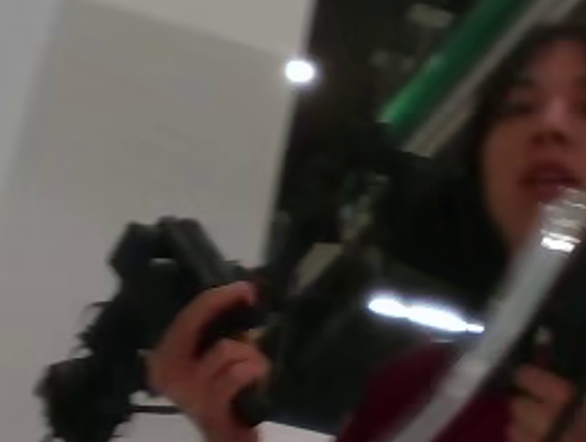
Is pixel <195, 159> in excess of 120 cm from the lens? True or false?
True
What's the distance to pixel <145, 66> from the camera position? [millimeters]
Around 1941 mm.
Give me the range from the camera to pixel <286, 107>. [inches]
Around 79.2 in.
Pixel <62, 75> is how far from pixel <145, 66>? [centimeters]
About 11.9 cm, straight-line.
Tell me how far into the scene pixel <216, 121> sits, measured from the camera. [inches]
About 77.3 in from the camera.
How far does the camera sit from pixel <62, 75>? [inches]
Close to 74.6 in.
